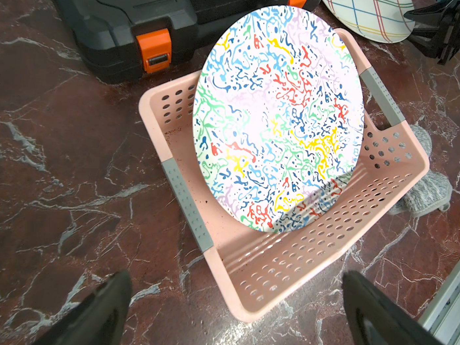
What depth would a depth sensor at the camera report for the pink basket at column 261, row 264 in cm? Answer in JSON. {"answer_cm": 25.3}
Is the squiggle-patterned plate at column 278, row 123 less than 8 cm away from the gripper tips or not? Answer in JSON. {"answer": false}
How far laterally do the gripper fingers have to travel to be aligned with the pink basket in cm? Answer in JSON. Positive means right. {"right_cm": 3.0}
